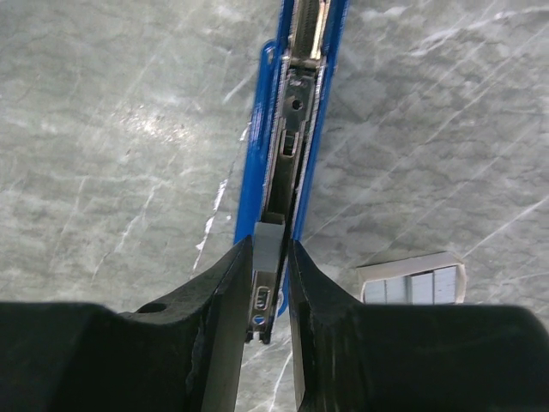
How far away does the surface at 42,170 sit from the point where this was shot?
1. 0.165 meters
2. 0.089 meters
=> 1
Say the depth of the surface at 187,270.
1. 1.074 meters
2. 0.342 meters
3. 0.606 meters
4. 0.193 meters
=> 4
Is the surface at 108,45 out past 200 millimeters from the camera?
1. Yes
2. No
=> 2
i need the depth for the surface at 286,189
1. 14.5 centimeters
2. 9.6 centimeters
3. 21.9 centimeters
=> 1
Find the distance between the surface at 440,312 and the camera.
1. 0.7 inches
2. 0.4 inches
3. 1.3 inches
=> 3
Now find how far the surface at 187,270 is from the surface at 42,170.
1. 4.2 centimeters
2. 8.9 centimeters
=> 2
